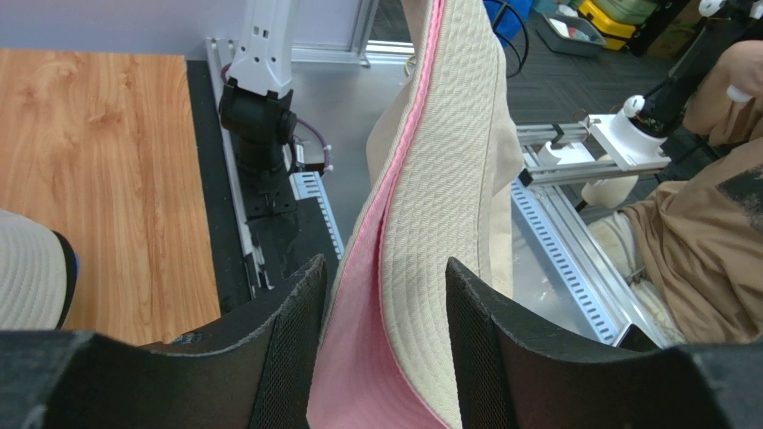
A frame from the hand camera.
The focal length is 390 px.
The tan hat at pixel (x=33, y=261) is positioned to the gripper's left.
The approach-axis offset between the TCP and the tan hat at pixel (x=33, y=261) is 8.8 centimetres.
